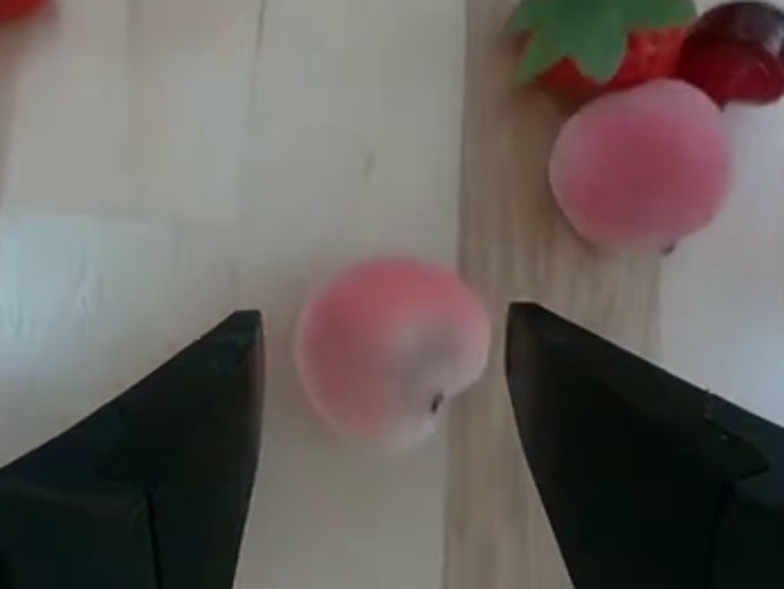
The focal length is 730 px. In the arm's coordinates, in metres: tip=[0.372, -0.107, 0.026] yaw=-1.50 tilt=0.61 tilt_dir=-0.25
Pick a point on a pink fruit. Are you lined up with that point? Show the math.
Pink fruit: pixel (389, 342)
Where the gripper would land if lowered straight down: (366, 341)
Offset right in the image ≈ 0.004 m
Offset up in the image ≈ 0.000 m
Image right, in the arm's axes = (cos(yaw), sin(yaw)) = (cos(-1.50), sin(-1.50)) = (0.071, -0.997)
Image up, in the arm's axes = (-sin(yaw), cos(yaw)) = (0.997, 0.071)
Move = offset right × image right + offset up × image up = 0.004 × (0.071, -0.997) + 0.000 × (0.997, 0.071) = (0.000, -0.004) m
Target = tip + move = (0.372, -0.107) + (0.000, -0.004) = (0.372, -0.111) m
Length of the move = √(0.000² + (-0.004)²) = 0.004 m
Lined up (within 0.02 m)? 0.004 < 0.02, so yes
